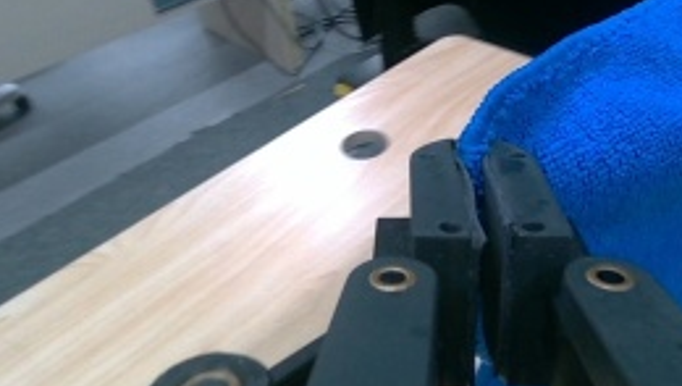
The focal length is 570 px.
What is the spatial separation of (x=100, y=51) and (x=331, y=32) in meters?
0.85

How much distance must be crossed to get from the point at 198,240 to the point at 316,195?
112 millimetres

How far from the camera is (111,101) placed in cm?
189.3

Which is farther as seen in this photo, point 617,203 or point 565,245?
point 617,203

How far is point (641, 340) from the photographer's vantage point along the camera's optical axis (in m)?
0.06

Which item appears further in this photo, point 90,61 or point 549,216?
point 90,61

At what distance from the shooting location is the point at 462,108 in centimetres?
62.1

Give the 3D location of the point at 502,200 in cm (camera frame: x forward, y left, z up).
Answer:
(8.3, -2.4, -0.1)

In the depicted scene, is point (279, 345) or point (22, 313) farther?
point (22, 313)

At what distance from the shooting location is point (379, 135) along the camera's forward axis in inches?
23.78

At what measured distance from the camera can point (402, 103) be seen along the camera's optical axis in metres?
0.64

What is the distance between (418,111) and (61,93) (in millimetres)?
1686

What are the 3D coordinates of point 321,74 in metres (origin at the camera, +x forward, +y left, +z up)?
(1.873, 0.060, 0.390)

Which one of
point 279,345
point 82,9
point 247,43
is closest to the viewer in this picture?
point 279,345

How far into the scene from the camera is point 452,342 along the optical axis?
8.0 centimetres

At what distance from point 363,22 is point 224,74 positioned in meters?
0.50

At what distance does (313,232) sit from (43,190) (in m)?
1.31

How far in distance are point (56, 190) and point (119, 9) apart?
50.1 cm

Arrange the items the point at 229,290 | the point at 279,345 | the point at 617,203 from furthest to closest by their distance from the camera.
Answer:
the point at 229,290
the point at 279,345
the point at 617,203

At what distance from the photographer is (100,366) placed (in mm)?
444

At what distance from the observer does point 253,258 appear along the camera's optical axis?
0.50 m

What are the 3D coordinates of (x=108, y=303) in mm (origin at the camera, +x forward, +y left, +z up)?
(488, 183, -87)

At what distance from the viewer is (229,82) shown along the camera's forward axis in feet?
6.23
